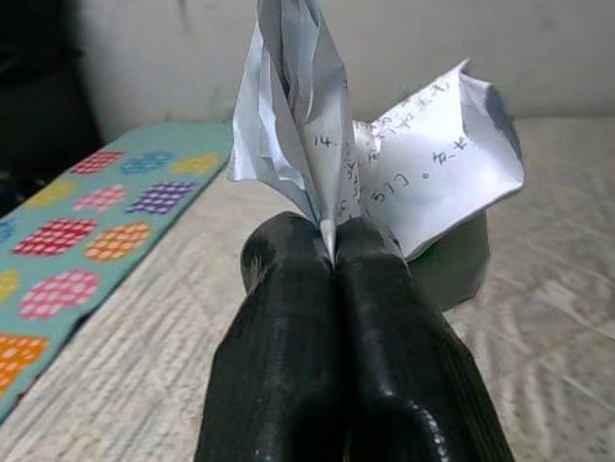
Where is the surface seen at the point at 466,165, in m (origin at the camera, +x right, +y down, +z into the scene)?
(0.039, -0.016, 0.123)

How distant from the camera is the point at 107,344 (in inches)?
27.74

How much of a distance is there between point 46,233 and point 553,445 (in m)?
0.946

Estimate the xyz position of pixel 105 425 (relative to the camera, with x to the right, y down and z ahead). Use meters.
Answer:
(-0.236, 0.228, 0.584)

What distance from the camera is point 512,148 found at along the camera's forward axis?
0.402ft

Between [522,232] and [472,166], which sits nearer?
[472,166]

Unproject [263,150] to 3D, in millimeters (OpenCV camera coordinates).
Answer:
(-9, -17, 106)

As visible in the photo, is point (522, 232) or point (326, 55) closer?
point (326, 55)

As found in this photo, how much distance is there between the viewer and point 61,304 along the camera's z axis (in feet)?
2.620

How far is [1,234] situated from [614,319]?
3.602ft

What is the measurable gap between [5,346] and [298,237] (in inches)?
31.28

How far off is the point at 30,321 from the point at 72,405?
21.9 centimetres

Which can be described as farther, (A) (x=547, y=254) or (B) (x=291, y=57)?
(A) (x=547, y=254)

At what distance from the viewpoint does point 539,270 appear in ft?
2.349

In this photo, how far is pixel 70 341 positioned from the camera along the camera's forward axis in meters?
0.721

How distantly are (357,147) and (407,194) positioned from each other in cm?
2.1

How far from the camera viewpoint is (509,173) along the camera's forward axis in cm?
11.8

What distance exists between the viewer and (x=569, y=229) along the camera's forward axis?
2.591 feet

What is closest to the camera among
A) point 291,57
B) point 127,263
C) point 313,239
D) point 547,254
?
point 313,239

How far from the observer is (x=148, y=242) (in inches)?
36.54

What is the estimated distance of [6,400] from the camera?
2.081 ft

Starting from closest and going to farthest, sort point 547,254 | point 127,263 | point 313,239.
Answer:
point 313,239 → point 547,254 → point 127,263

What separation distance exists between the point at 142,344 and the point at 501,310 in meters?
0.483
